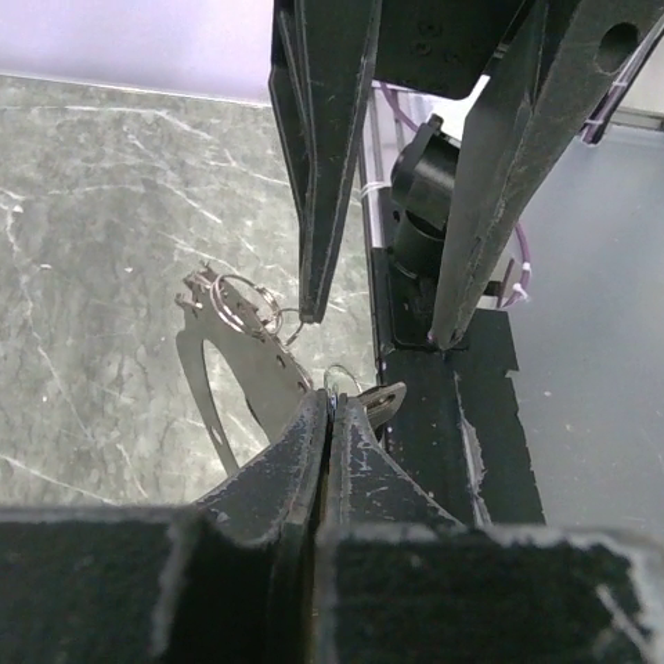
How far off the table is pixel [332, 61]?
34.7 centimeters
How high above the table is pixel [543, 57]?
35.5 centimeters
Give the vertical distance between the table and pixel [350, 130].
33.5 centimeters
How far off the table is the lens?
41.4 centimeters
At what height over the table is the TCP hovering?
28.4 centimeters
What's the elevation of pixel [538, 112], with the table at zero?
34.6 centimeters
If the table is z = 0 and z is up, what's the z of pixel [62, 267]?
0.0 centimeters
